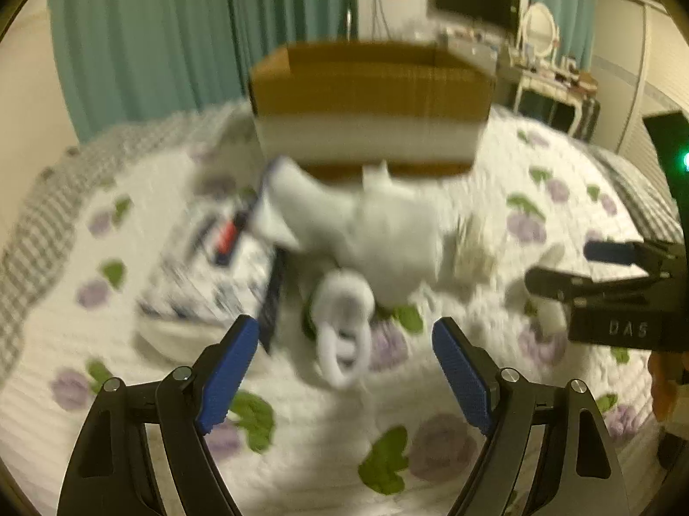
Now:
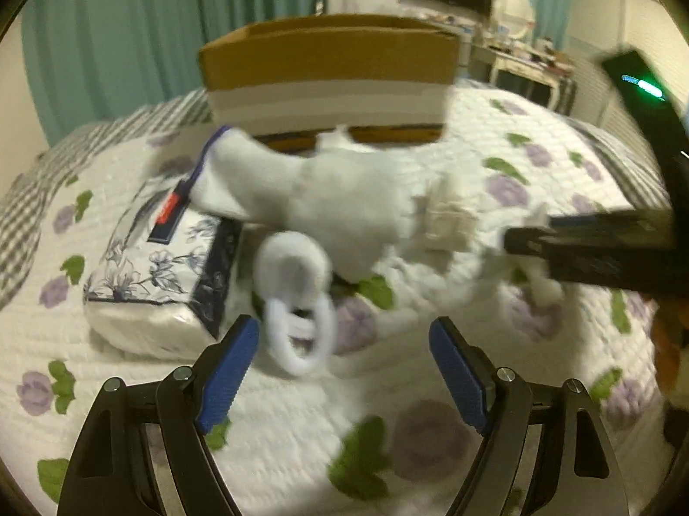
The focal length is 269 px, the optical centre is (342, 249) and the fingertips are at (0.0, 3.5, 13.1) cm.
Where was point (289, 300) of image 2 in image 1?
[338, 325]
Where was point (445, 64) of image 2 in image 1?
[480, 106]
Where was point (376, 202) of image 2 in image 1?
[416, 244]
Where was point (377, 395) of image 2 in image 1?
[403, 407]
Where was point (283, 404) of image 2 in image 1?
[323, 412]
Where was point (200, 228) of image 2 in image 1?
[257, 256]
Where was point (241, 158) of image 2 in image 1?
[298, 196]
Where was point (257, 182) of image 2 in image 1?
[312, 219]
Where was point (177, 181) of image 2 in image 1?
[233, 209]
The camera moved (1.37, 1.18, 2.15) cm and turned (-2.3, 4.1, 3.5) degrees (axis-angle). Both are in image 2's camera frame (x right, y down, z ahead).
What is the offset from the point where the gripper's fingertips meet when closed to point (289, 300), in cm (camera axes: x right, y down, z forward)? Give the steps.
Same point in image 1: (338, 325)
Lens distortion: small
With the camera's turn undone = (338, 325) rotated by (2.3, -4.1, -3.5) degrees = (323, 314)
Disparity in x = 323 - 289 = 34 px
Pixels from centre = 323 - 342 = -19 px
Depth = (focal length × move right - pixels from centre × move ahead) / disparity = (269 × 1.37 - (-19) × 2.15) / 34 = (368.53 - (-40.85)) / 34 = 409.38 / 34 = 12.0 cm
Right of the camera ≈ -2.5 cm
Down from the camera ≈ 2.4 cm
Offset = (right, down, depth) - fingertips = (-2.5, 2.4, 12.0) - (0.0, 3.5, 13.1) = (-2.5, -1.1, -1.1) cm
Between the fingers? maybe
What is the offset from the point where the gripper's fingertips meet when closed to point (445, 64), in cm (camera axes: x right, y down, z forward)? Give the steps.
Same point in image 1: (480, 106)
Lens distortion: too large to triangulate
Depth by eye ≈ 17.1 cm
Right of the camera ≈ 8.5 cm
Down from the camera ≈ -15.3 cm
Offset = (right, down, depth) - fingertips = (8.5, -15.3, 17.1) - (0.0, 3.5, 13.1) = (8.5, -18.8, 4.0) cm
Between the fingers? no
